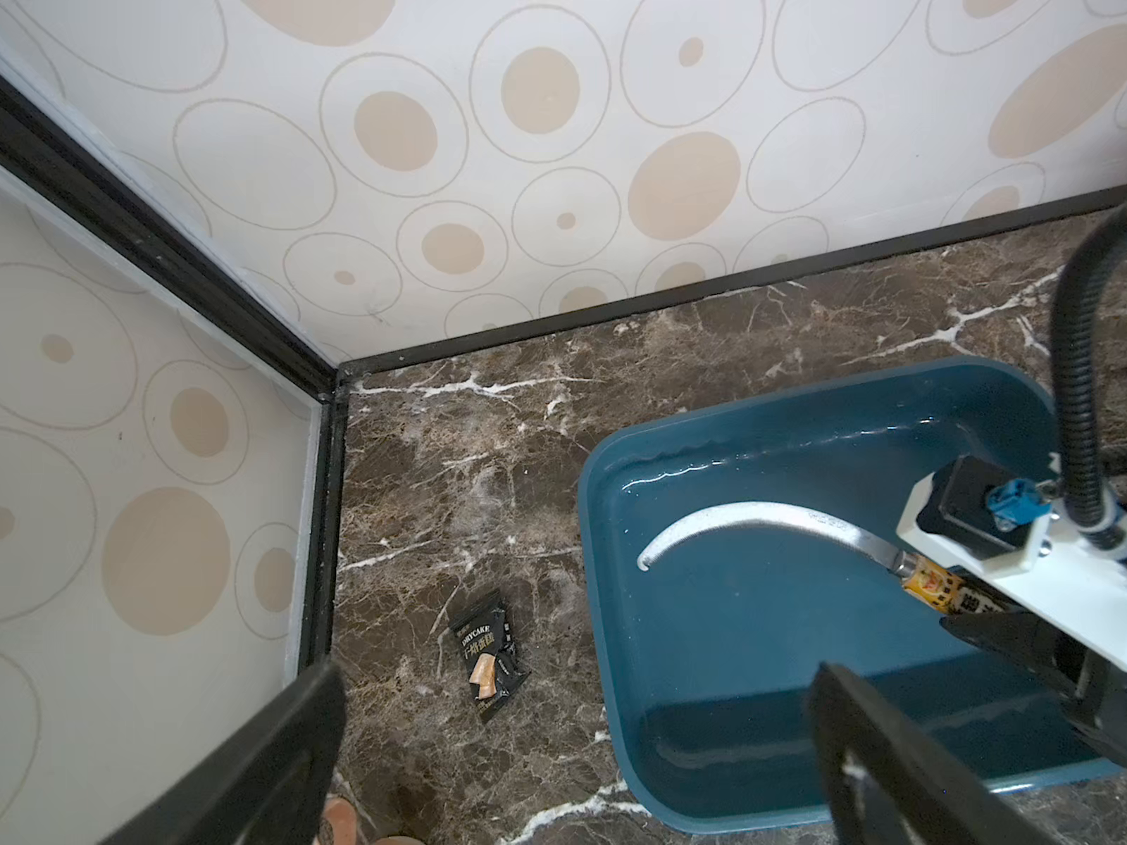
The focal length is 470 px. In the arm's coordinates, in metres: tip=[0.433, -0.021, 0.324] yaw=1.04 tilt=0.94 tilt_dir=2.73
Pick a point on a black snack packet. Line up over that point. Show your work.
Black snack packet: at (482, 635)
Spot straight below the gripper: (643, 677)
Gap right in the image ≈ -0.126 m
Gap up in the image ≈ 0.028 m
Image right, in the arm's axes = (cos(yaw), sin(yaw)) = (cos(1.04), sin(1.04)) = (0.506, 0.862)
Image up, in the arm's axes = (-sin(yaw), cos(yaw)) = (-0.862, 0.506)
Move = gap right × image right + gap up × image up = -0.126 × (0.506, 0.862) + 0.028 × (-0.862, 0.506) = (-0.088, -0.094) m
New position = tip + move = (0.433, -0.021) + (-0.088, -0.094) = (0.345, -0.115) m
Distance to move = √((-0.088)² + (-0.094)²) = 0.129 m
Lined up before the move (within 0.02 m)? 0.129 ≥ 0.02, so no
